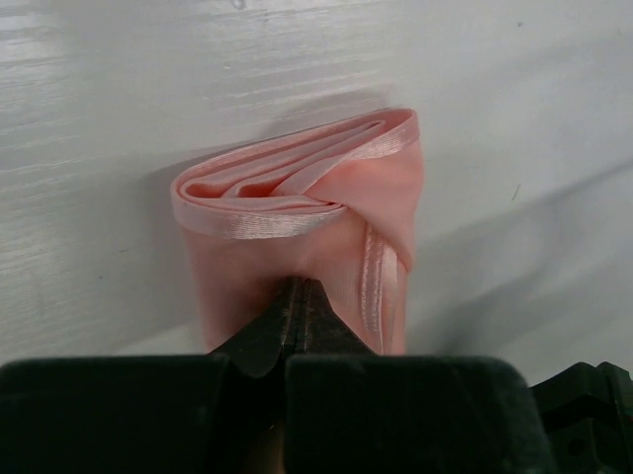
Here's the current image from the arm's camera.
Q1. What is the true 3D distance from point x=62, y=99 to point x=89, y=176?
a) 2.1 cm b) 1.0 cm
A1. a

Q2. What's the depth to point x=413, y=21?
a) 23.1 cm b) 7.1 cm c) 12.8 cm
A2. c

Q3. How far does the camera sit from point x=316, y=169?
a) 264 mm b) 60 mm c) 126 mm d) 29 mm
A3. c

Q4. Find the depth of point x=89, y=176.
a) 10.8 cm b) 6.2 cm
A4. a

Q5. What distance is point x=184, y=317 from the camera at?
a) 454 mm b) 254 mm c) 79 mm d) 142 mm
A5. d

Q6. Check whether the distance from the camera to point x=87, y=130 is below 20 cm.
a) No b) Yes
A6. b

